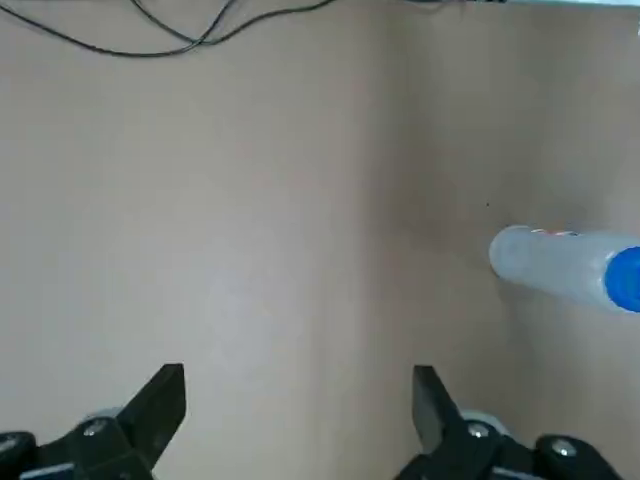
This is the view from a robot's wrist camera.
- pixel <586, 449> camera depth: 8.9 cm
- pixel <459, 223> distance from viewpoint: 59.5 cm
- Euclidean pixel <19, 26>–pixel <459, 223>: 71.4 cm
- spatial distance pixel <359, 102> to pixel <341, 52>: 7.8 cm
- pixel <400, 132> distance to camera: 58.4 cm
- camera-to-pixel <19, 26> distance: 56.5 cm
